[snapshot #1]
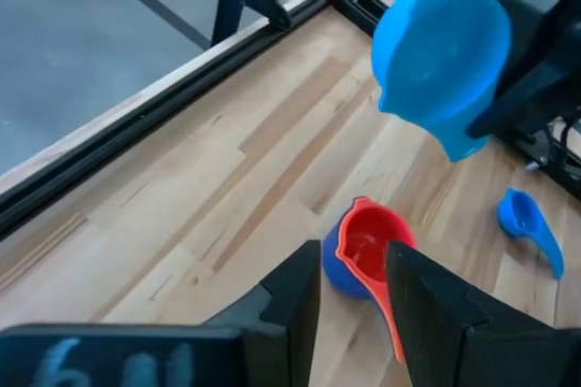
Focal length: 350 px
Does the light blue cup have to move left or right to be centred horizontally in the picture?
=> Left
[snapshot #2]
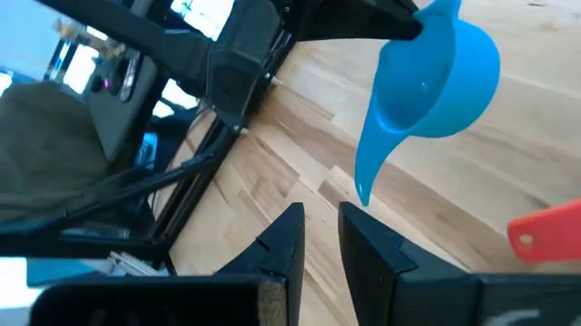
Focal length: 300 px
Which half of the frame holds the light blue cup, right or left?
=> Right
